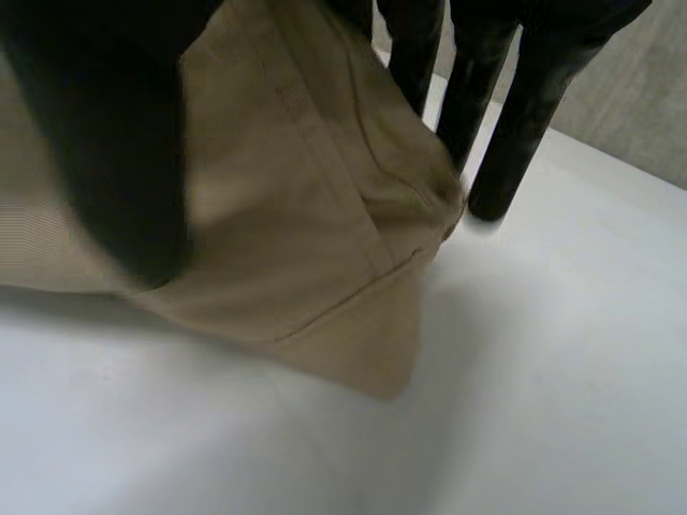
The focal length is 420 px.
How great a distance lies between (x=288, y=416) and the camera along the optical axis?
0.410 feet

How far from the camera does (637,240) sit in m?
0.297

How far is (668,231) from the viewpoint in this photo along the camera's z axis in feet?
1.093

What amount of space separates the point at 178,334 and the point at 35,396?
0.041 meters

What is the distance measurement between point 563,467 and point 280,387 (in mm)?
93

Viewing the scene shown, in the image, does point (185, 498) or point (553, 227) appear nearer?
point (185, 498)

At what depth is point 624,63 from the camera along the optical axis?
489mm

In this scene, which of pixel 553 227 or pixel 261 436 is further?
pixel 553 227

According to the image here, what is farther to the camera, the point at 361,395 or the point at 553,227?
the point at 553,227

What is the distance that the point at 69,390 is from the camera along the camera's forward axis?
117 millimetres

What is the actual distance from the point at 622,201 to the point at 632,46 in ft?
0.786

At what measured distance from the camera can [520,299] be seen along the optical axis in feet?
0.660

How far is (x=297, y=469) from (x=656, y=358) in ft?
0.567

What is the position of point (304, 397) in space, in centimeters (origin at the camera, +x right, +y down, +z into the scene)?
(-1.1, 4.5, 13.2)

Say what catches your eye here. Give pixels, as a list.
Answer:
- cloth (301, 225)

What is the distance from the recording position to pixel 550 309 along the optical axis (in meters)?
0.201

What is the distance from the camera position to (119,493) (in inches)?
3.92

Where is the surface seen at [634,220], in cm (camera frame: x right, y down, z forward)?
(23.5, -2.7, 33.4)
